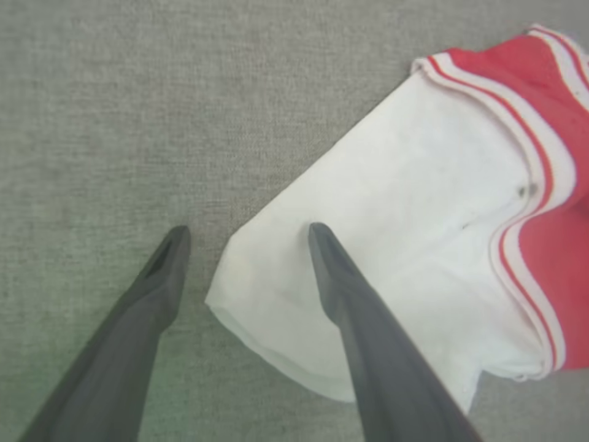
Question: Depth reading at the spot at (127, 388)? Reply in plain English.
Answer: It's roughly 5.8 cm from the lens.

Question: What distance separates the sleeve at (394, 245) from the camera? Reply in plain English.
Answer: Maybe 11.9 cm.

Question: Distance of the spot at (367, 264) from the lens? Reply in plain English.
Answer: I'd estimate 11.7 cm.

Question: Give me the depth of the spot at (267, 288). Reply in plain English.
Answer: Looks like 10.8 cm.

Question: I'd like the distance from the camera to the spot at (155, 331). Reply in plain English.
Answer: I'd say 7.1 cm.

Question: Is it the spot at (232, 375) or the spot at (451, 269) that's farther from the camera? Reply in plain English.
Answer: That would be the spot at (451, 269).

